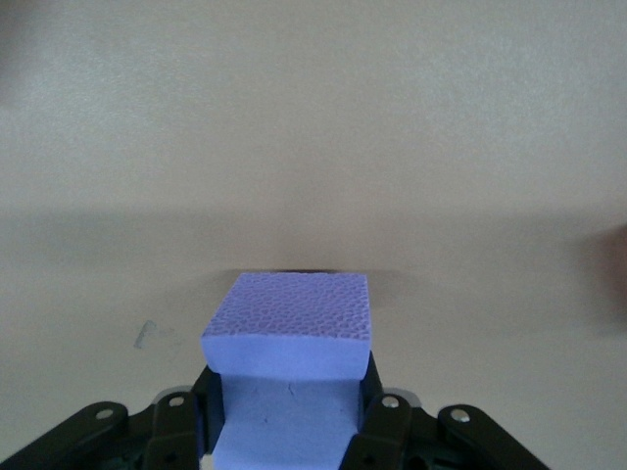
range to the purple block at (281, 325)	13 cm
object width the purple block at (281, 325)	6 cm
